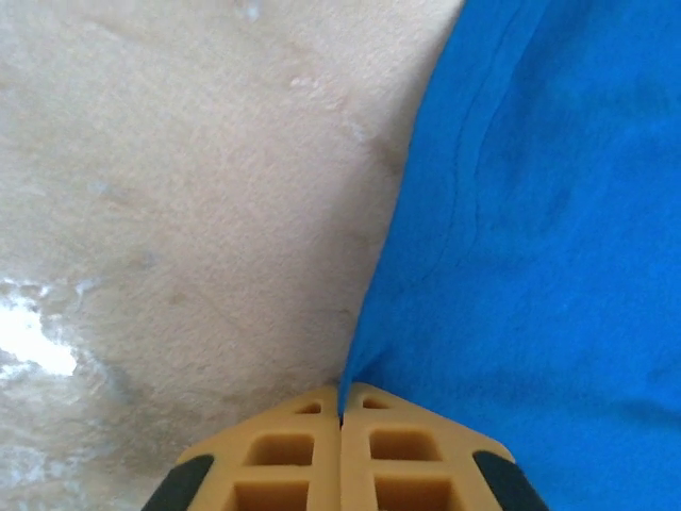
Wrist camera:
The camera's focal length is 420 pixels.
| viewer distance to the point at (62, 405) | 0.079 metres |
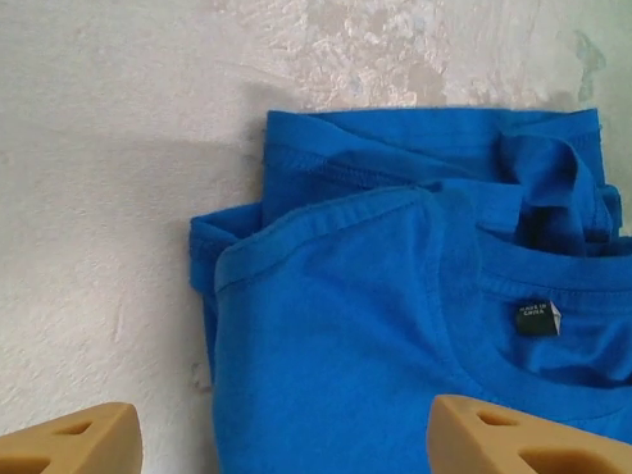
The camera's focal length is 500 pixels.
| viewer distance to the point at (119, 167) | 0.145 metres |
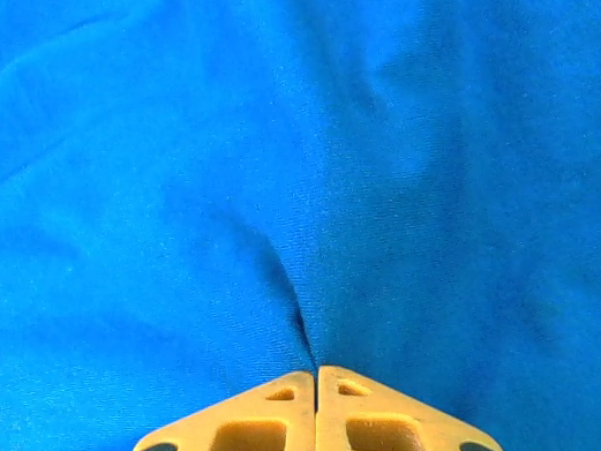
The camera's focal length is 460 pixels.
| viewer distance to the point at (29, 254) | 0.140 metres |
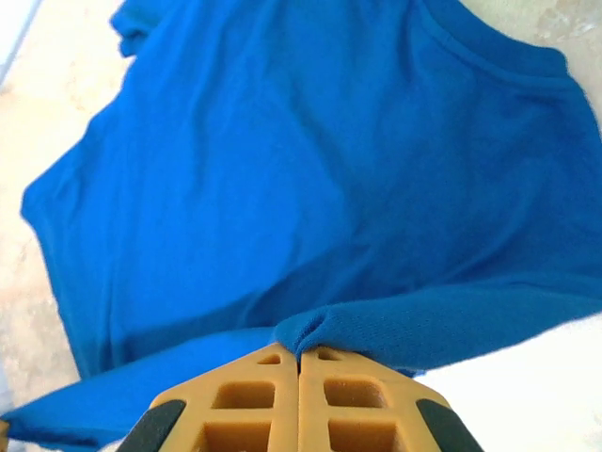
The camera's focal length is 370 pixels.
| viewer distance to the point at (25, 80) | 0.554 metres |
